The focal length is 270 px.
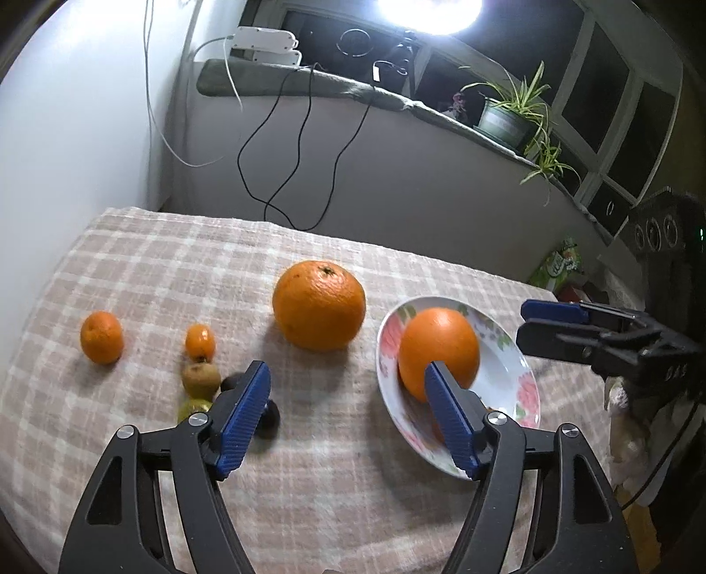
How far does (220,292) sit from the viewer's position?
22.7cm

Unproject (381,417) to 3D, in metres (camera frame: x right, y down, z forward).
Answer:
(0.026, 0.095, 0.193)

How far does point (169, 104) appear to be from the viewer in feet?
1.140

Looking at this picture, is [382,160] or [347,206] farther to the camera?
[347,206]

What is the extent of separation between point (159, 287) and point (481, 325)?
1.061ft

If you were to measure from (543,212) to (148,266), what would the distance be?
3.123 ft

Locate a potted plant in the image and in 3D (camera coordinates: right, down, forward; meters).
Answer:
(507, 115), at (0.414, -0.462, 0.501)

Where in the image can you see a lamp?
(428, 13)

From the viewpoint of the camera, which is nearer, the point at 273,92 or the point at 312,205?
the point at 273,92

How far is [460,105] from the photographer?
98.8 cm

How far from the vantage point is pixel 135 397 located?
0.450ft

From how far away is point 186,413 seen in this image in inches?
5.04

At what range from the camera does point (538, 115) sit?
44.2cm

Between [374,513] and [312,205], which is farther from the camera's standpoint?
[312,205]

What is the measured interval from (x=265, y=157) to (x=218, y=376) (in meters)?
0.465

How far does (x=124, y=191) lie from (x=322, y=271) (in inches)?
15.76

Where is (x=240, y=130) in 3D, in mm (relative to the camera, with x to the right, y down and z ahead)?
(-210, -320, 434)

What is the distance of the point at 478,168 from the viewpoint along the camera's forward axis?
22.00 inches

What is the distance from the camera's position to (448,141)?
0.508 metres

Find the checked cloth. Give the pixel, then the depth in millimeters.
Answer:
(185, 264), 234 millimeters
